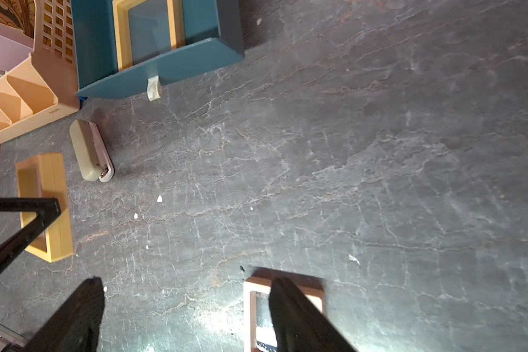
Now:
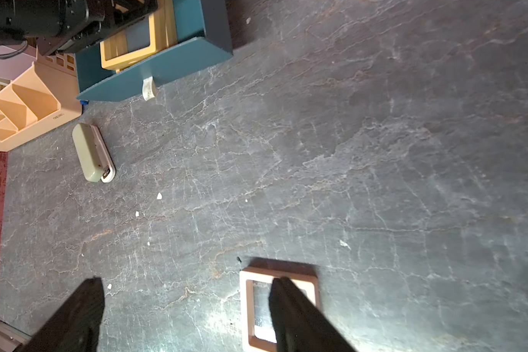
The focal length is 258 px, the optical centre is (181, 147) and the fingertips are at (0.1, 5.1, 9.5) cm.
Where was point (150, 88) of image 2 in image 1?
[155, 88]
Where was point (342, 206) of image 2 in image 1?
[352, 219]
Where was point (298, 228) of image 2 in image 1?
[305, 239]
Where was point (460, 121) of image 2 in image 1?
[479, 138]
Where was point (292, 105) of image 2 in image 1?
[303, 112]
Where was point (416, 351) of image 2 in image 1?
out of view
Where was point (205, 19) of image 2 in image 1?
[220, 19]
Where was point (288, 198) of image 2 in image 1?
[295, 208]
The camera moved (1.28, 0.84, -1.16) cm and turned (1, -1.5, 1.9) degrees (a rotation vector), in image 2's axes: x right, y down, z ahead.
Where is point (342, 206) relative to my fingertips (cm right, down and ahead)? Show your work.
In image 1: (352, 219)
Lens distortion: small
With the camera's turn undone = (352, 219) rotated by (-1, 1.5, -1.9) degrees = (365, 219)
Parallax in x = 365 - 342 = 23 px
Pixels from centre = 365 - 181 = 184 px
Depth = (focal length × move right - pixels from centre × move ahead) / parallax = (258 × 1.28 - 184 × (-1.16)) / 23 = (330.24 - (-213.44)) / 23 = 543.68 / 23 = 23.6 cm
Right of the camera ≈ 14.8 cm
Down from the camera ≈ 5.1 cm
Offset = (right, down, depth) - fingertips = (14.8, 5.1, 23.6) - (0.1, 5.1, 9.5) = (14.7, 0.0, 14.1) cm
Between the fingers? no
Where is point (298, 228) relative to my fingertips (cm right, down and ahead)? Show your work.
In image 1: (305, 239)
Lens distortion: small
With the camera's turn undone = (305, 239) rotated by (-1, 1.5, -1.9) degrees = (317, 241)
Parallax in x = 317 - 298 = 19 px
Pixels from centre = 317 - 181 = 136 px
Depth = (focal length × move right - pixels from centre × move ahead) / parallax = (258 × 1.28 - 136 × (-1.16)) / 19 = (330.24 - (-157.76)) / 19 = 488 / 19 = 25.7 cm
Right of the camera ≈ 11.7 cm
Down from the camera ≈ 7.5 cm
Offset = (right, down, depth) - fingertips = (11.7, 7.5, 25.7) - (0.1, 5.1, 9.5) = (11.6, 2.4, 16.2) cm
Between the fingers? no
